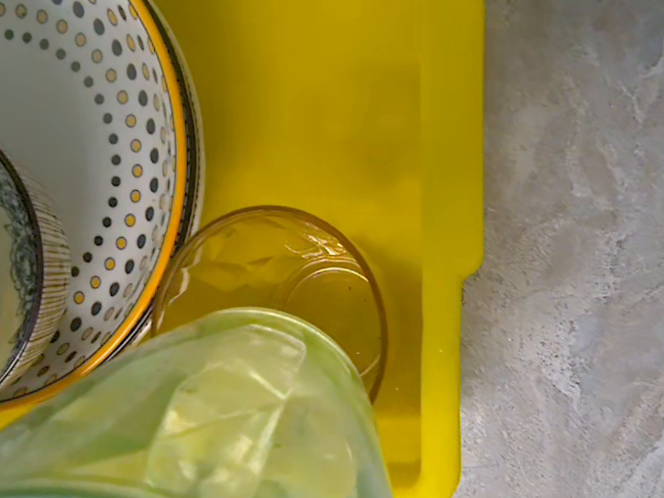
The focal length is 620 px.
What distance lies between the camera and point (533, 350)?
277 millimetres

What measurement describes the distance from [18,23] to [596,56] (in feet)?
0.86

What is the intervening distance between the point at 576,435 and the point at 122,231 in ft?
0.74

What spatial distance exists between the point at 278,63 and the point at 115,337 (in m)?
0.14

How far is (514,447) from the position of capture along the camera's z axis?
276 mm

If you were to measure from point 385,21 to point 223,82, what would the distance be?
0.08m

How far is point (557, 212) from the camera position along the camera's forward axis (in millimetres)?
278

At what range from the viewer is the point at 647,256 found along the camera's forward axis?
0.873ft

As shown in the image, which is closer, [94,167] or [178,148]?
[178,148]

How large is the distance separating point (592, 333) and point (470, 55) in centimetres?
14.1

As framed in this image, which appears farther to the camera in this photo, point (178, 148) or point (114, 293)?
point (114, 293)

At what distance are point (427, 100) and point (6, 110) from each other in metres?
0.21

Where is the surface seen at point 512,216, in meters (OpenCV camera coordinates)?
(0.085, -0.013, 0.283)

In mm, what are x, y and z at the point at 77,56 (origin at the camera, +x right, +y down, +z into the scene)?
(-112, -80, 304)

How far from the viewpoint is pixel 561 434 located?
0.890 feet

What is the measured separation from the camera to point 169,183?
27.4 centimetres

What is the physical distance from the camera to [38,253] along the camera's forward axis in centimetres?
24.0

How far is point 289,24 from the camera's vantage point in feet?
1.02

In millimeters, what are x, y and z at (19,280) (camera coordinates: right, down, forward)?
(-106, 11, 228)

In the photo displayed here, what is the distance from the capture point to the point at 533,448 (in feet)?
0.90
